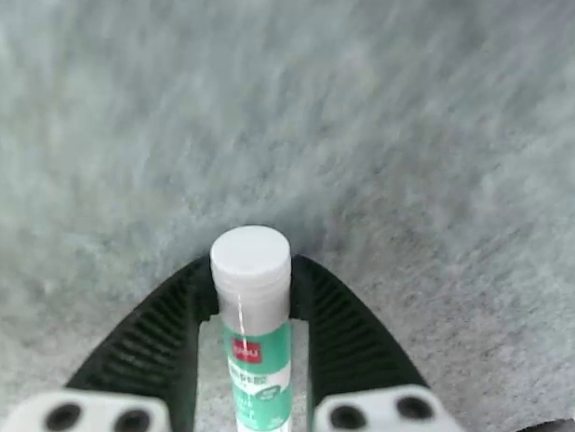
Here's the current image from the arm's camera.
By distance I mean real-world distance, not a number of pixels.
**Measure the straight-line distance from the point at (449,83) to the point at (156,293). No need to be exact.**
approximately 87 mm

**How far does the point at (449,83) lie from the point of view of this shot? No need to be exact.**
approximately 103 mm

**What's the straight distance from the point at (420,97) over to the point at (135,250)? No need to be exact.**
approximately 81 mm

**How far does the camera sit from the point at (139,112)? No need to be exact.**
approximately 88 mm

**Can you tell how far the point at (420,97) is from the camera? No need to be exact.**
approximately 104 mm

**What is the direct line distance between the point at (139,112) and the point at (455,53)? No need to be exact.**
approximately 73 mm

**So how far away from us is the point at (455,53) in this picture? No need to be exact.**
approximately 99 mm

